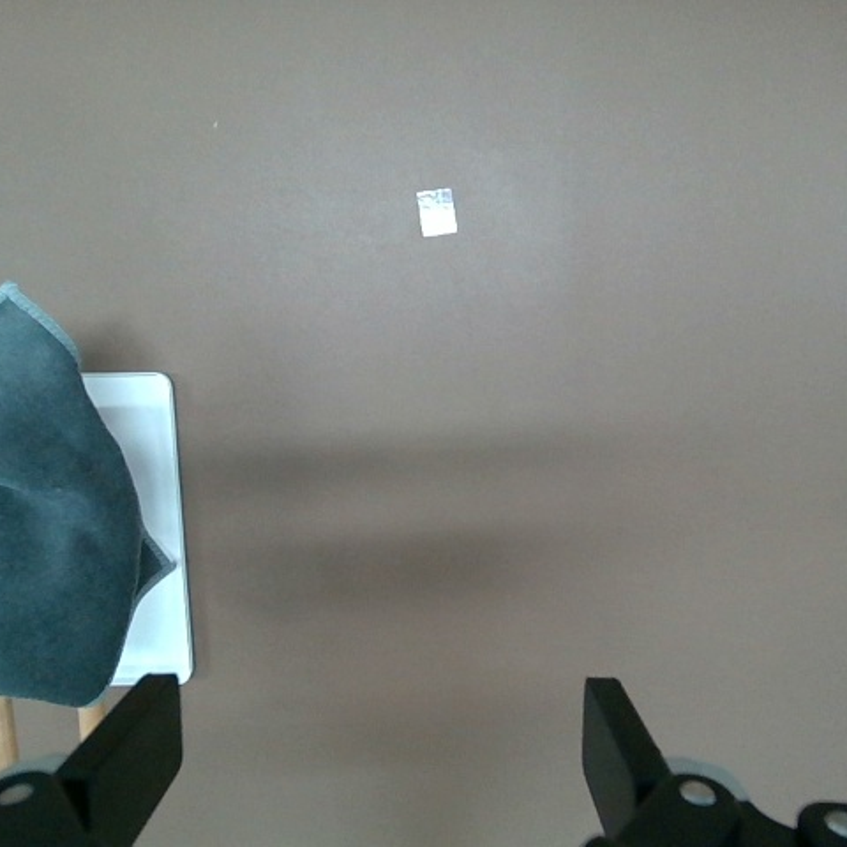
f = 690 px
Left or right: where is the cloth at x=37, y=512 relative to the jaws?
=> Left.
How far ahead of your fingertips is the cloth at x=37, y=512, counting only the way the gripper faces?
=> 18.3 cm.
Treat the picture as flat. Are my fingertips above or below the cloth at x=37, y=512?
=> Below.
